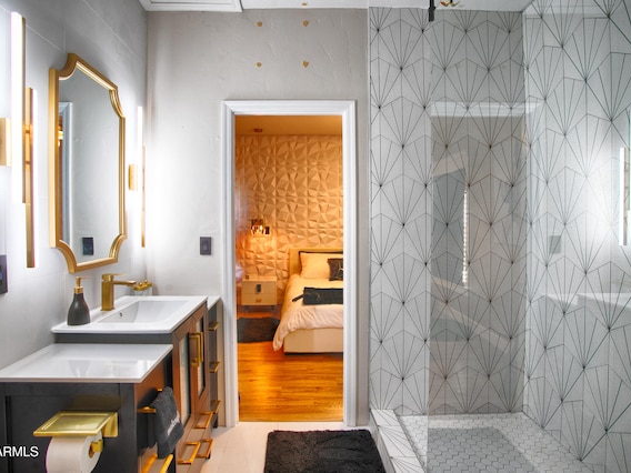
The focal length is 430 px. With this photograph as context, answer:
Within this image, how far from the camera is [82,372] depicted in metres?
1.40

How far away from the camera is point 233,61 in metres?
2.69

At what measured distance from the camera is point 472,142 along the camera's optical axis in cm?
148

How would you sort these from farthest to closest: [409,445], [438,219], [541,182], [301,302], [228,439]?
1. [301,302]
2. [228,439]
3. [409,445]
4. [438,219]
5. [541,182]

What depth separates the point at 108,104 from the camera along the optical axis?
2.21 metres

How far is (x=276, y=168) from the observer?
18.5 ft

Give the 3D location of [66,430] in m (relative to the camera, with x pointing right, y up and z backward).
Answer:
(-0.71, -0.55, -1.24)

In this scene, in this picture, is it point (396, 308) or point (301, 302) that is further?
point (301, 302)

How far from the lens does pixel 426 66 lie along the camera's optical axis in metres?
1.76

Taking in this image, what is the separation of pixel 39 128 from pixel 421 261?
2.05 m

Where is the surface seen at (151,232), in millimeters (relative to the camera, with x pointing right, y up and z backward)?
(-1027, 25, -2713)

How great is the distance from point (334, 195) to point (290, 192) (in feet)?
1.91

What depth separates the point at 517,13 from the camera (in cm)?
135

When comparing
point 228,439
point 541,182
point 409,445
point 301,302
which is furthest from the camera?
point 301,302

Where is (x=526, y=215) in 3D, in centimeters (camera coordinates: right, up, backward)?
(66, 6, -136)

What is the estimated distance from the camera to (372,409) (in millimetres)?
2670

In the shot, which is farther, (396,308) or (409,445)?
(396,308)

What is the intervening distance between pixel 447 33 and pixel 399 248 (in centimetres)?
132

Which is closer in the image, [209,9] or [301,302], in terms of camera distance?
[209,9]

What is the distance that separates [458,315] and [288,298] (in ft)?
10.6

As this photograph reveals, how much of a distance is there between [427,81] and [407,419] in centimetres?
191

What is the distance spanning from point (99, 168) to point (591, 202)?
6.69 ft

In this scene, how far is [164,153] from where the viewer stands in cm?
270
